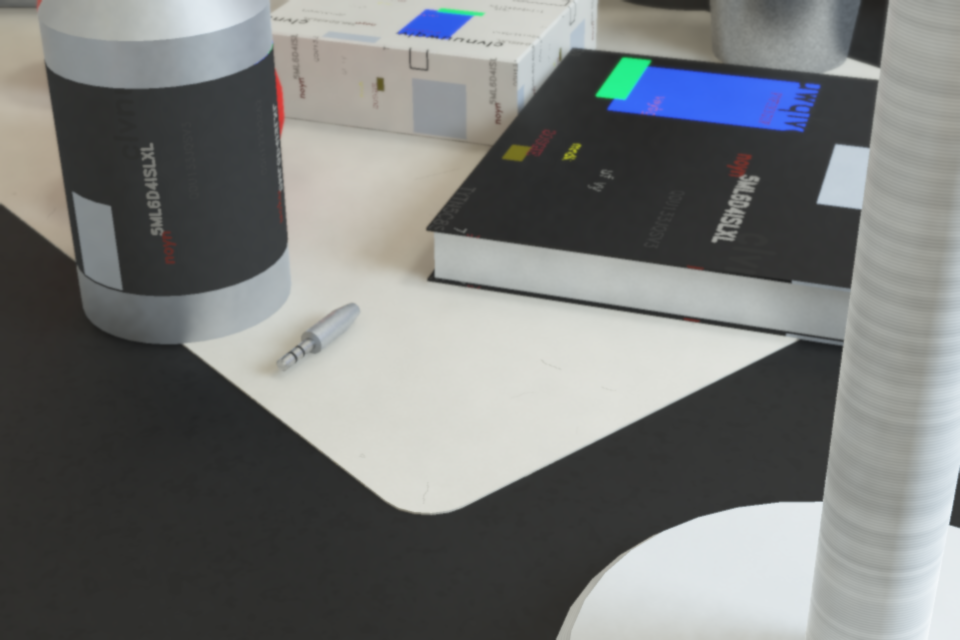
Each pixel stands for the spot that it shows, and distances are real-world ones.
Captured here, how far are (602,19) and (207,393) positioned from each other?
1.056 ft

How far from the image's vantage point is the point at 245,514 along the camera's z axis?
0.350 metres

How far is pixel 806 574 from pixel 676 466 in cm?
6.2

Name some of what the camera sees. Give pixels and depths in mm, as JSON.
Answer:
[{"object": "plug", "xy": [321, 334], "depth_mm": 409}]

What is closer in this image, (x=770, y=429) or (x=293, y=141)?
(x=770, y=429)

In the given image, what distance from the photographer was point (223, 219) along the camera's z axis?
1.322ft

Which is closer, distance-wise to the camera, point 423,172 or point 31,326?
point 31,326

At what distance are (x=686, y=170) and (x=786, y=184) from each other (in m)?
0.031

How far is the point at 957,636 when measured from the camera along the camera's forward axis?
292 millimetres

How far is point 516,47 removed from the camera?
52.5cm

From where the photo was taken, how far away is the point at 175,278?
406 millimetres

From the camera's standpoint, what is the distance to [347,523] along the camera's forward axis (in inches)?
13.65

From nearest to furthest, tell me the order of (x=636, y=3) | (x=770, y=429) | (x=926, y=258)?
(x=926, y=258)
(x=770, y=429)
(x=636, y=3)

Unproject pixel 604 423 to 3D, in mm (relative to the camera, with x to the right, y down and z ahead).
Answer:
(31, 26, 381)

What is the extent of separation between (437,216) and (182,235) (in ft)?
0.262

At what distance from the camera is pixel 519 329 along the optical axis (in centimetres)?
42.2

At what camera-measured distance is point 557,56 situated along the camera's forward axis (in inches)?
21.99

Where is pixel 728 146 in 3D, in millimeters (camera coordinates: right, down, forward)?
(80, -56, 488)
